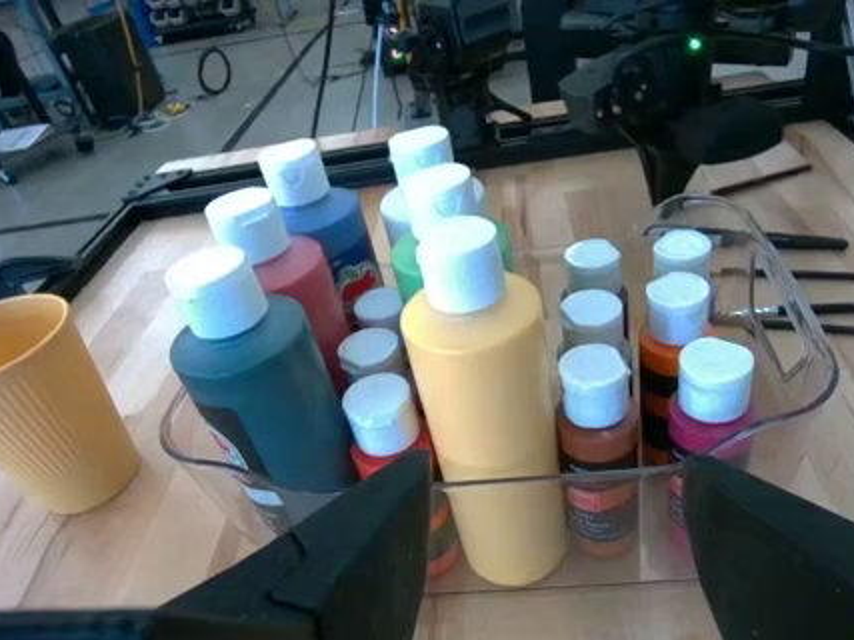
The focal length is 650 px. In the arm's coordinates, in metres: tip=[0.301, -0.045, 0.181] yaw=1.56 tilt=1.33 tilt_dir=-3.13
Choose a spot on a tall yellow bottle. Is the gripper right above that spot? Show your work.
Tall yellow bottle: at (475, 317)
Where the gripper would land: below the image
Offset right in the image ~ -0.021 m
Offset up in the image ~ 0.104 m
Image right, in the arm's axes = (cos(yaw), sin(yaw)) = (cos(1.56), sin(1.56)) = (0.011, 1.000)
Image up, in the arm's axes = (-sin(yaw), cos(yaw)) = (-1.000, 0.011)
Move = offset right * image right + offset up * image up = -0.021 * (0.011, 1.000) + 0.104 * (-1.000, 0.011) = (-0.104, -0.020) m
Goal = tip + move = (0.301, -0.045) + (-0.104, -0.020) = (0.197, -0.065) m
Distance to move = sqrt((-0.104)**2 + (-0.020)**2) = 0.106 m
Lined up (within 0.02 m)? 0.106 >= 0.02, so no
